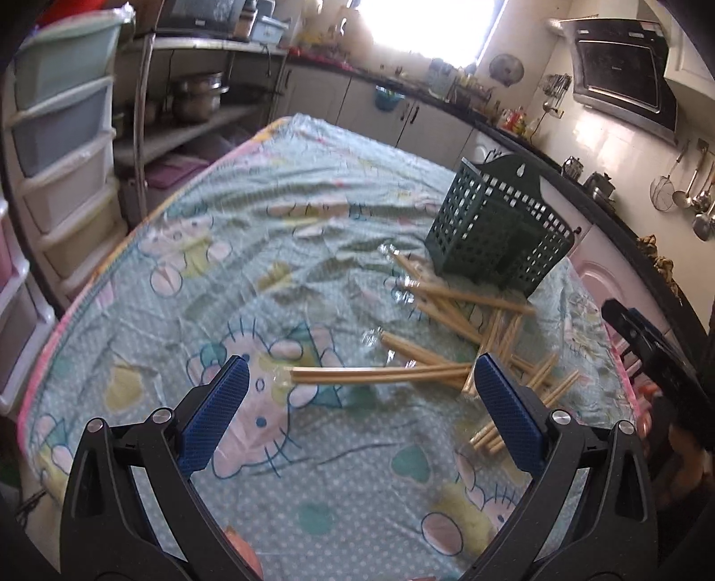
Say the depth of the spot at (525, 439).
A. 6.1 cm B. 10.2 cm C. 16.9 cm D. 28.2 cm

A

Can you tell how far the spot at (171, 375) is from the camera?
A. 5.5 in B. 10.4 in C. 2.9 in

A

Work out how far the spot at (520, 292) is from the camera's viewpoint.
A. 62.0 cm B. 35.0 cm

B

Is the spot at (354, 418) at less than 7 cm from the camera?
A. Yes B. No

B

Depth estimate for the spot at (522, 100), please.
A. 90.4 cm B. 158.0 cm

B

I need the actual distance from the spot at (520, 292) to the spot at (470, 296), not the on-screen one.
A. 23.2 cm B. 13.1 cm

B

